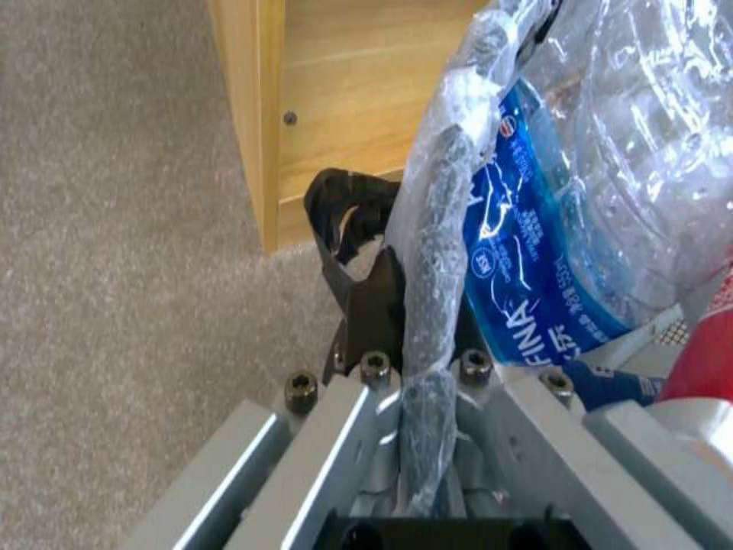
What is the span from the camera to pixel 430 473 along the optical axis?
0.310ft

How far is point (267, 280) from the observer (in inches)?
17.51

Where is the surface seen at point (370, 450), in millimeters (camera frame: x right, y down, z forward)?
(1, 32, 92)

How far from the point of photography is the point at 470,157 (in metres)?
0.115

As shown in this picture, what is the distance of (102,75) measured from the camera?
1.532ft

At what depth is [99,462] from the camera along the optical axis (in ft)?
1.175

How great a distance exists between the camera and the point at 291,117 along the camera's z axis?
443 mm

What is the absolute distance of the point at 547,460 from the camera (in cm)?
7.3

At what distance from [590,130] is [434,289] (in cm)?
11.4

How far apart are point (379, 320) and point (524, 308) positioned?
99 millimetres

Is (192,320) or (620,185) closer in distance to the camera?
(620,185)

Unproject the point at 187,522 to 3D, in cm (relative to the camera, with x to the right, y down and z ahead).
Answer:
(-2.9, 3.0, 6.1)

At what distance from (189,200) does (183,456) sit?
0.220 metres

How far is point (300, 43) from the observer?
0.464 m

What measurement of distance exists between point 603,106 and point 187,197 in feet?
1.408

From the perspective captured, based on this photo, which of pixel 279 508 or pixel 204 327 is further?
pixel 204 327

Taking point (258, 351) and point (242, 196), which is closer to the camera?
point (258, 351)
